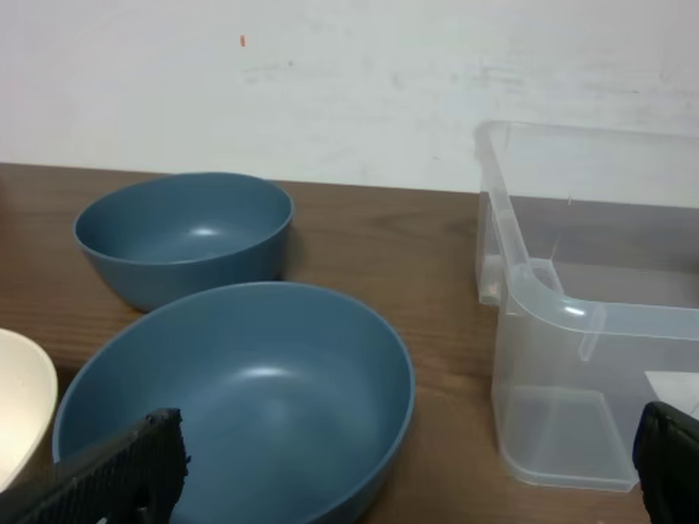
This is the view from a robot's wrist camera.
<question>How far apart sideways are the gripper tips and the blue bowl at (182, 235), and in what direction, in centimeters? Tell me briefly.</question>
<answer>For the blue bowl at (182, 235): 21.4 cm to the left.</answer>
<question>What is the remaining forward travel for the fingers to reach the blue bowl at (182, 235), in centimeters? Tell me briefly.</question>
<answer>35.5 cm forward.</answer>
